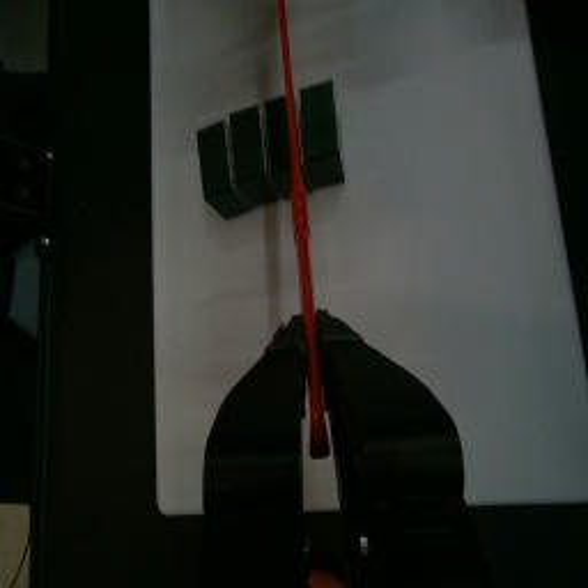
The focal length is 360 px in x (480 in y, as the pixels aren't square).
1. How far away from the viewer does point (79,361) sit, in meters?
0.278 meters
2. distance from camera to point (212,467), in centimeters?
7.1 centimeters
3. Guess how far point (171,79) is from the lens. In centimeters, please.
28.6 centimeters
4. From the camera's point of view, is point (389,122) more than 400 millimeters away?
No
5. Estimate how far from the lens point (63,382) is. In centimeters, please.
28.0 centimeters
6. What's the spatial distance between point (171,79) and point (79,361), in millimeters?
182 millimeters
